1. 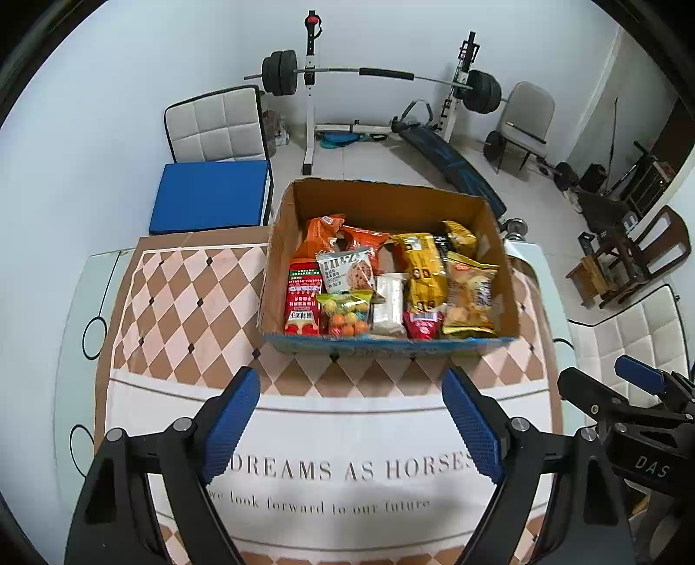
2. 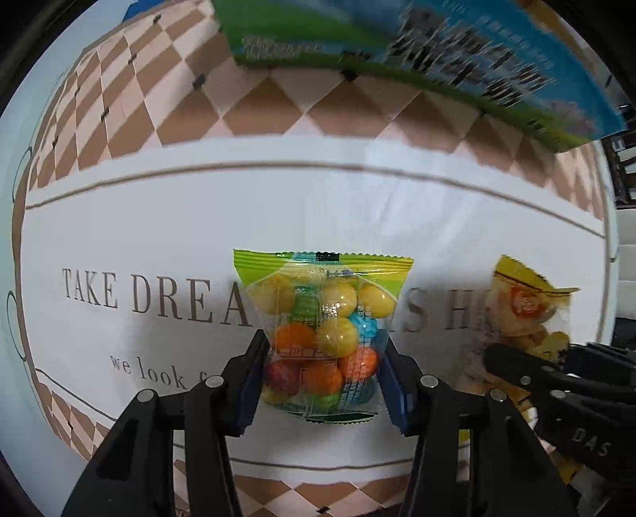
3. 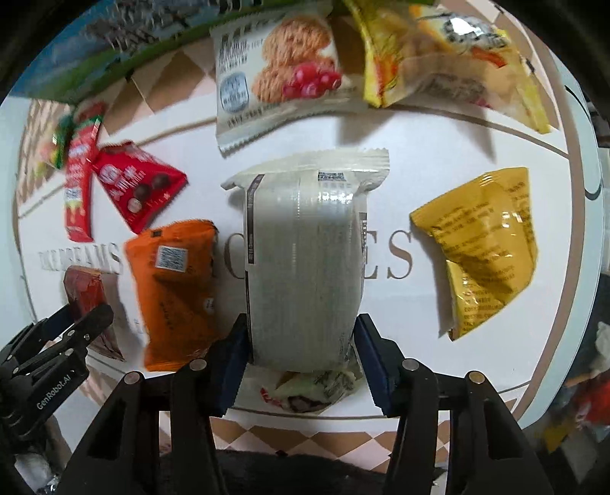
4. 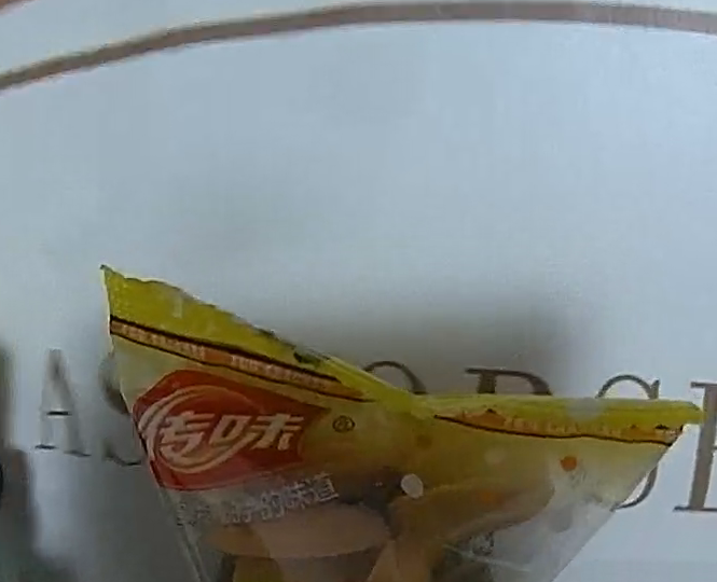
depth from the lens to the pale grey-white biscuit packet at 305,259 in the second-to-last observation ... 3.2 inches
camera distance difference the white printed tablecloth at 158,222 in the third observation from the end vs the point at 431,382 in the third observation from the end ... 2.5 inches
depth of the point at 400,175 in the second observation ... 5.6 inches
